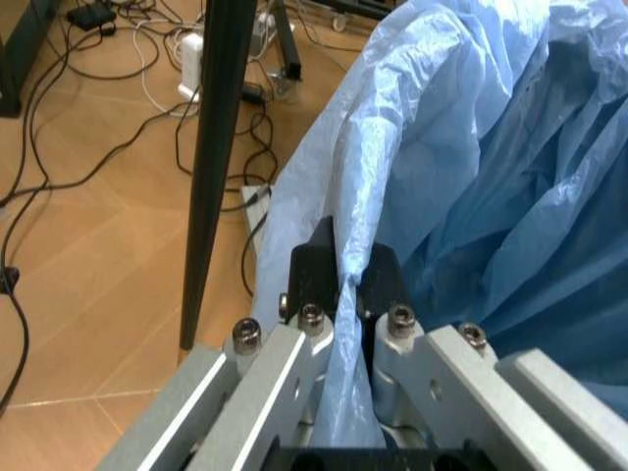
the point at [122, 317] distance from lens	704 millimetres
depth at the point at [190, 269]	503 millimetres
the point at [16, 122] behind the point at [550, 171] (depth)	741 millimetres
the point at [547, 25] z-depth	138 millimetres
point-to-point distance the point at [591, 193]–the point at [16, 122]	1256 millimetres
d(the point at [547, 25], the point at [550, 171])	52 millimetres
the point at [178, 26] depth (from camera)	1430 millimetres
